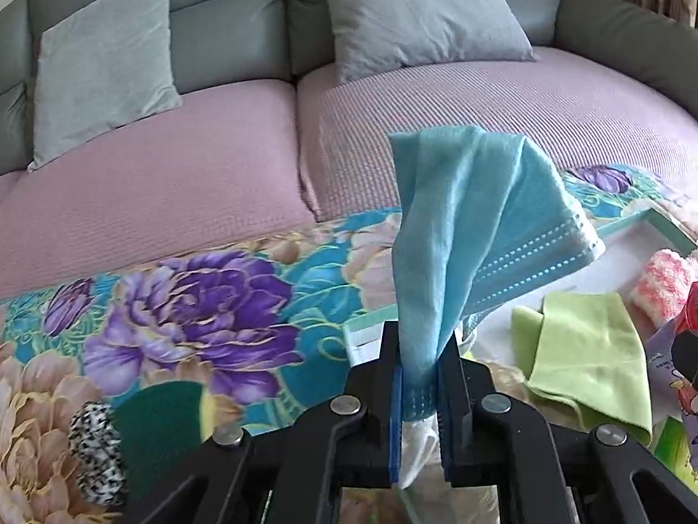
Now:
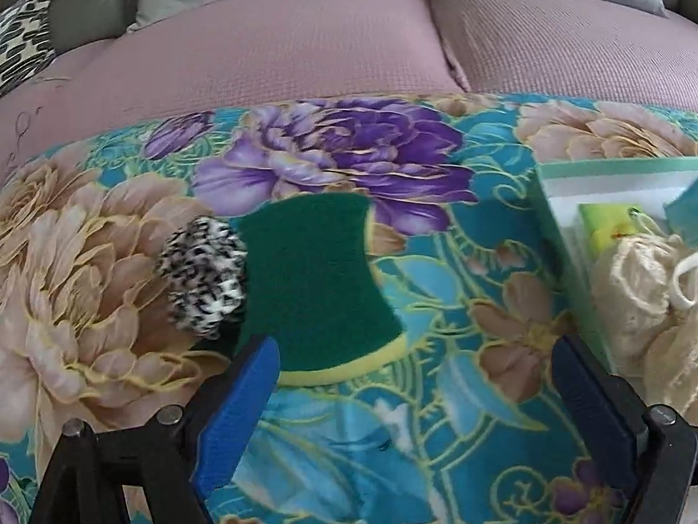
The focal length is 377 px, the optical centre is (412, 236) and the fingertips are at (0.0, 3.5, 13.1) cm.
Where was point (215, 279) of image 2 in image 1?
[101, 467]
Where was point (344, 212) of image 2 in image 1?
[185, 399]
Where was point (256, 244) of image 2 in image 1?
[127, 432]
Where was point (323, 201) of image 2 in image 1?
[169, 391]
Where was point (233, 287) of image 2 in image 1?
[114, 473]
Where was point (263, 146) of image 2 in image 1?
[130, 322]
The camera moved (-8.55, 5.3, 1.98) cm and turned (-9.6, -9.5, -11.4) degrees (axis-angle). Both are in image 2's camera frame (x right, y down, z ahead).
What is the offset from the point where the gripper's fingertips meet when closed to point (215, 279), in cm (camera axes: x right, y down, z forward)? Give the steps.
In image 1: (101, 467)
Lens distortion: too large to triangulate
Depth ≈ 15.6 cm
Right of the camera ≈ -9.1 cm
Down from the camera ≈ 2.0 cm
From the fingertips = (right, down, depth) - fingertips = (-9.1, 2.0, 15.6) - (0.0, 3.5, 13.1) = (-9.1, -1.5, 2.5) cm
Would the fingertips close on that exact spot? no
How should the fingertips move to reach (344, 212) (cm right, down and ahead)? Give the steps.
In image 1: (185, 399)
Lens distortion: too large to triangulate
Depth ≈ 19.5 cm
Right of the camera = (x - centre x) · depth / focal length = (344 - 412) · 19.5 / 377 = -3.5 cm
Down from the camera = (y - centre y) · depth / focal length = (212 - 236) · 19.5 / 377 = -1.2 cm
From the fingertips = (right, down, depth) - fingertips = (-3.5, -1.2, 19.5) - (0.0, 3.5, 13.1) = (-3.5, -4.7, 6.4) cm
Would the fingertips close on that exact spot? no
